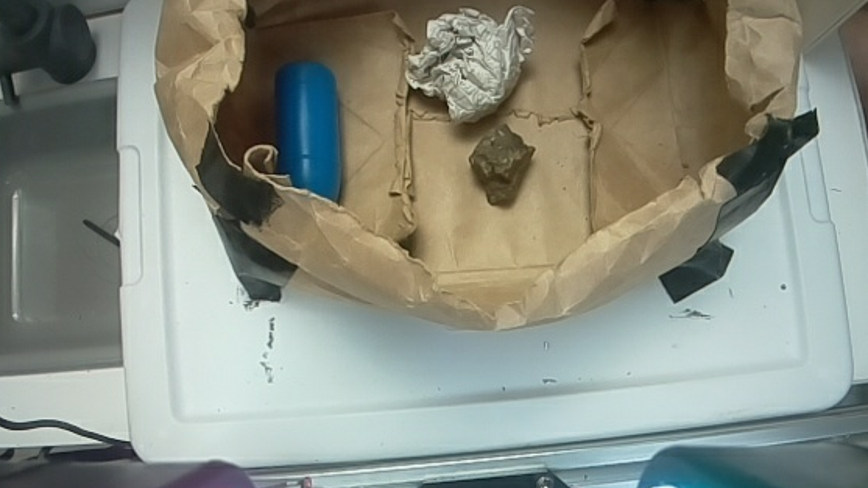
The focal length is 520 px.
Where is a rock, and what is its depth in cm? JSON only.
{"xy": [502, 162], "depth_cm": 26.8}
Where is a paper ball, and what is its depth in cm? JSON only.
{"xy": [468, 58], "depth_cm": 26.6}
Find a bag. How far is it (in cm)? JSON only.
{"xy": [502, 282], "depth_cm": 28.5}
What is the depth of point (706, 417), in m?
0.281
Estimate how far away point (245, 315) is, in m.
0.290
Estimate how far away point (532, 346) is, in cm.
28.6
